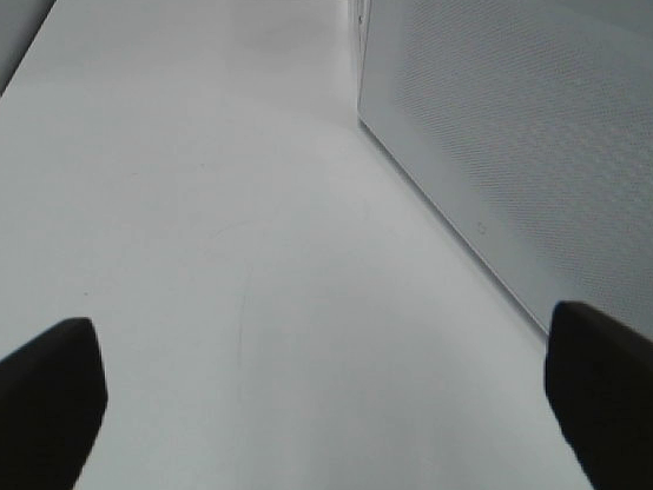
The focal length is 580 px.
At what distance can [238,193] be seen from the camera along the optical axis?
48.9 cm

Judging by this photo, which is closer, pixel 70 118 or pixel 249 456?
pixel 249 456

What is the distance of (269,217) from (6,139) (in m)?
0.251

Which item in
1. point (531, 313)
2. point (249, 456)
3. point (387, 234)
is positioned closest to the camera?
point (249, 456)

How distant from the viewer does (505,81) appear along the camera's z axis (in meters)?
0.356

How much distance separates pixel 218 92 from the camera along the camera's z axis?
0.571 m

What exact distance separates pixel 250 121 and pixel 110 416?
0.292 meters

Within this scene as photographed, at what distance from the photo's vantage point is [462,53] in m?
0.380

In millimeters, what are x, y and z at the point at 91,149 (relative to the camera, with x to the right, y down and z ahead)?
(-208, -85, 515)

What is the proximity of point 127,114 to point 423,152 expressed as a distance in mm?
280

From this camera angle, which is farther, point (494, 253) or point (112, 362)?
point (494, 253)

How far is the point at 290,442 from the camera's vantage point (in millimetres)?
364

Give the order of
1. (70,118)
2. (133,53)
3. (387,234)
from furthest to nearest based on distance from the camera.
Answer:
(133,53), (70,118), (387,234)

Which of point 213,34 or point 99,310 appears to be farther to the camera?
point 213,34

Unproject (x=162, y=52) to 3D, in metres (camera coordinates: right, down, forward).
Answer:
(-0.172, -0.202, 0.607)

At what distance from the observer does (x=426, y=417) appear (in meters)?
0.377

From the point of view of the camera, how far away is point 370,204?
48.7cm

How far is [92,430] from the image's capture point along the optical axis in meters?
0.116

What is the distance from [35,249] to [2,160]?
10.9 centimetres

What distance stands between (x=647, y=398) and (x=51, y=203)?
0.475 m

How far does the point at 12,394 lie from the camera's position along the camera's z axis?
8.9 cm

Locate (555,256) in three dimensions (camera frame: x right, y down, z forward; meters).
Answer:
(0.145, 0.007, 0.370)

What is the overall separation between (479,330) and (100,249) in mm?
290
